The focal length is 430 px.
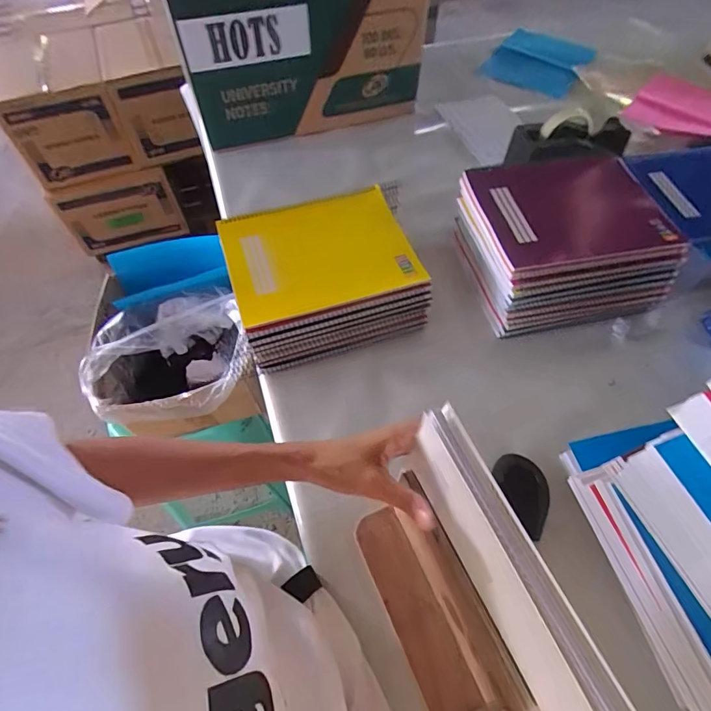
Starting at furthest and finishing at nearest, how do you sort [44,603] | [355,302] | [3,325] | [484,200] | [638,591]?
[3,325] > [484,200] > [355,302] > [638,591] > [44,603]

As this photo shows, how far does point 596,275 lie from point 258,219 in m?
0.457

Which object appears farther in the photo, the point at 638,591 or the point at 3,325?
the point at 3,325

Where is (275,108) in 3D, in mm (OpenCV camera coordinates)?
(-141, -433, 759)

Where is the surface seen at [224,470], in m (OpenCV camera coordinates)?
(-0.113, 0.100, 0.375)

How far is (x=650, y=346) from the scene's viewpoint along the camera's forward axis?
0.596 meters

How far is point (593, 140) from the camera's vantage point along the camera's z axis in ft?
2.336

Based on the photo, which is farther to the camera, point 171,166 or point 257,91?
point 171,166

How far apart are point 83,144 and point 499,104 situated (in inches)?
43.73

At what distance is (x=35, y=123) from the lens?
113.7cm

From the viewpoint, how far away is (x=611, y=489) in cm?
40.8

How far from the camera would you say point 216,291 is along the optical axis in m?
0.759

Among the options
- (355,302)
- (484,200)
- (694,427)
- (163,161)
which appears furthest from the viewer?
(163,161)

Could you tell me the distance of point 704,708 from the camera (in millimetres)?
344

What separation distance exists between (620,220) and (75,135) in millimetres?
1350

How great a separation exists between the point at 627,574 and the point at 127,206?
5.244 ft

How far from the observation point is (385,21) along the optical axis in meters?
0.701

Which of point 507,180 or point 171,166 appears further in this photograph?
point 171,166

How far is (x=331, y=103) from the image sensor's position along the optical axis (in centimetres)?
78.1

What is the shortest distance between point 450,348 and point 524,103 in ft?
1.759

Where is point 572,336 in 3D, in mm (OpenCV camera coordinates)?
(305, -27, 609)

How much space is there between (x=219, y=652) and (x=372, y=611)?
10.79 inches

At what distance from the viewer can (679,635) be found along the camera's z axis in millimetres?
362
